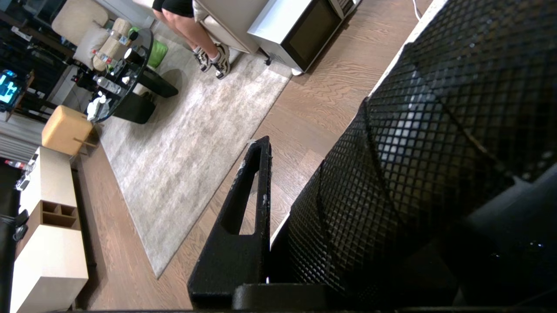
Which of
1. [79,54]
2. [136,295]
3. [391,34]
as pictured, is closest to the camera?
[391,34]

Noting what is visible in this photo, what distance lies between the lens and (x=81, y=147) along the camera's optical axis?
3.140 metres

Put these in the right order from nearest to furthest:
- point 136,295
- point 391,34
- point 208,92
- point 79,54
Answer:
point 391,34
point 136,295
point 208,92
point 79,54

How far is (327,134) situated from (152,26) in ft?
9.935

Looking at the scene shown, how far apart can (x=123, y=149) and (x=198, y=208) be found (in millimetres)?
1537

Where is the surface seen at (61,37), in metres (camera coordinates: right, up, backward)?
(-2.692, 1.520, -3.438)

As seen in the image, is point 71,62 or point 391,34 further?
point 71,62

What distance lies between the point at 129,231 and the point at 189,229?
0.760 metres

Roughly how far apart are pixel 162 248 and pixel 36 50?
135.52 inches

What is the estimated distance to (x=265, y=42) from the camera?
5.286 feet

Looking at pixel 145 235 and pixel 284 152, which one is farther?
pixel 145 235

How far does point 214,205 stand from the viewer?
1.725m

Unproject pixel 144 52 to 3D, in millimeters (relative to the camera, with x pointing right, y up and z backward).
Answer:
(-1112, 891, -2308)

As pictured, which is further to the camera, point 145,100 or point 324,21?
point 145,100

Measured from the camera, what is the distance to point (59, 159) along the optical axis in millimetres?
3175

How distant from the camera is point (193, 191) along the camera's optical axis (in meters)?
1.907

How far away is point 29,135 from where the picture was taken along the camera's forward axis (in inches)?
134.21

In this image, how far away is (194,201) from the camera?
6.104ft

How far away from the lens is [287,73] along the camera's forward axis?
1.775m

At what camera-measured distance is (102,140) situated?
10.784 feet

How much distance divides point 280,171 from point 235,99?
2.543 ft

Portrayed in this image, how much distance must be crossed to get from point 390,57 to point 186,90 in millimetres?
1806

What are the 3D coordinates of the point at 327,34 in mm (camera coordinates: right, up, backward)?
(275, 704, -1576)
